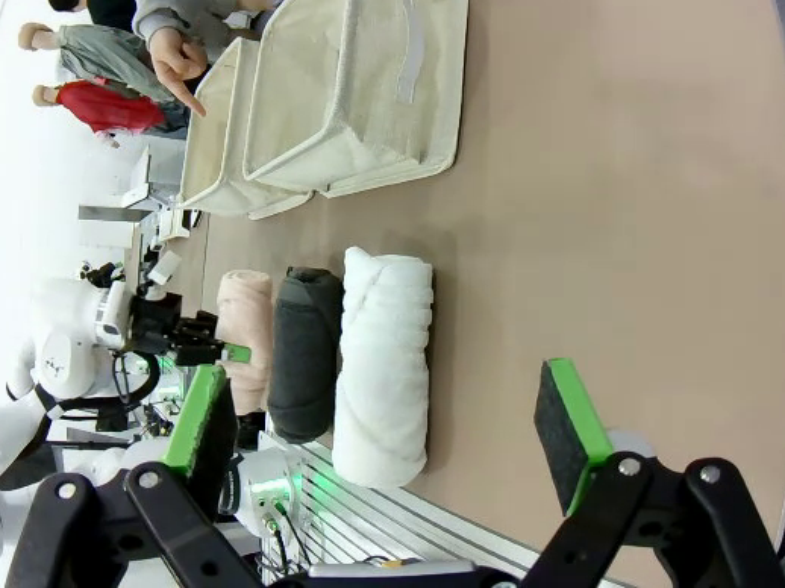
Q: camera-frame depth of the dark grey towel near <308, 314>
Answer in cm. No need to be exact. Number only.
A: 61
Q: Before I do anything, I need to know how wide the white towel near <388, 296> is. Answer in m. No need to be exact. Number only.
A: 0.07
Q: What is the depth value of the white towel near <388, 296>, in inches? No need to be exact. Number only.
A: 19
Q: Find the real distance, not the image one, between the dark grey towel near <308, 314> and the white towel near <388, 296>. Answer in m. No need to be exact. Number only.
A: 0.17
